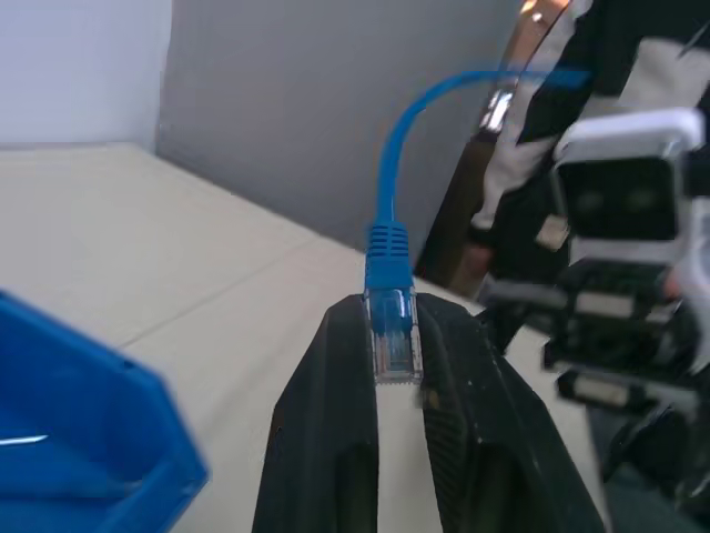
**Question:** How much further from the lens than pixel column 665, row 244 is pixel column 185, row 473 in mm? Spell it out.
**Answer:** Thirty-nine millimetres.

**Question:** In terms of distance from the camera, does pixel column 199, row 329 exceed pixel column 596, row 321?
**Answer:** Yes.

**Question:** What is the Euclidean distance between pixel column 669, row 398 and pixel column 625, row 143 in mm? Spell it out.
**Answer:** Ninety-six millimetres.

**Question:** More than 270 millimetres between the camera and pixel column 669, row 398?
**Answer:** No.

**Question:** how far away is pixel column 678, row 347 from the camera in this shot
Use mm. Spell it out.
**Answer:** One hundred fifty-seven millimetres.

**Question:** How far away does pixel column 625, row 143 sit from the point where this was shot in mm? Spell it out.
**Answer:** One hundred fifty-three millimetres.

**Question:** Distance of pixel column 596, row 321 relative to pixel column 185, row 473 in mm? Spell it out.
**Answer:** One hundred ninety millimetres.

